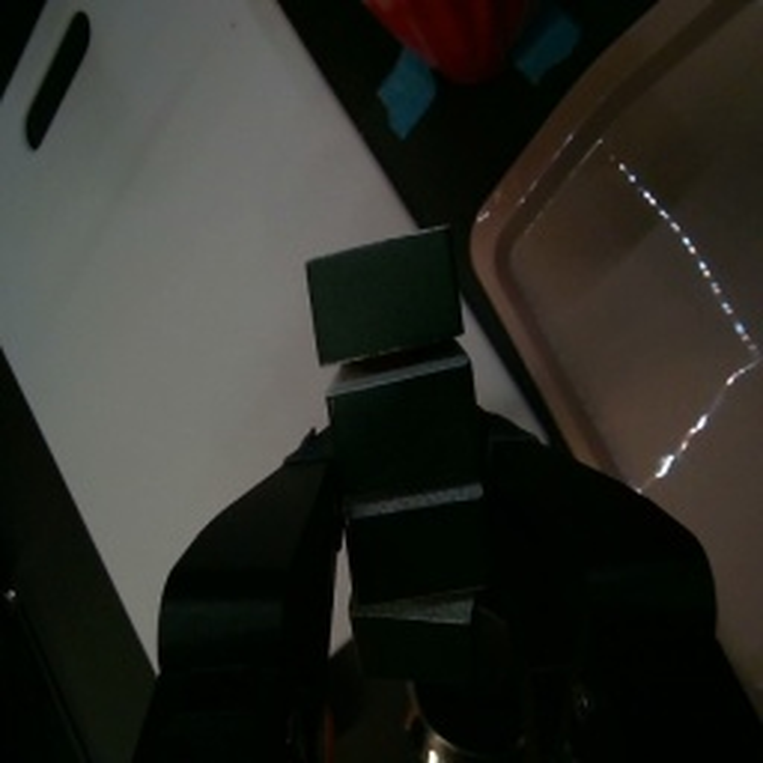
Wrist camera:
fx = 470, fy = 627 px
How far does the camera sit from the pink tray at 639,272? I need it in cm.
~20.6cm
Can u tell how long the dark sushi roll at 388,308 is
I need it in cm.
~3.5cm
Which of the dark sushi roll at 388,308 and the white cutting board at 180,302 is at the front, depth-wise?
the dark sushi roll
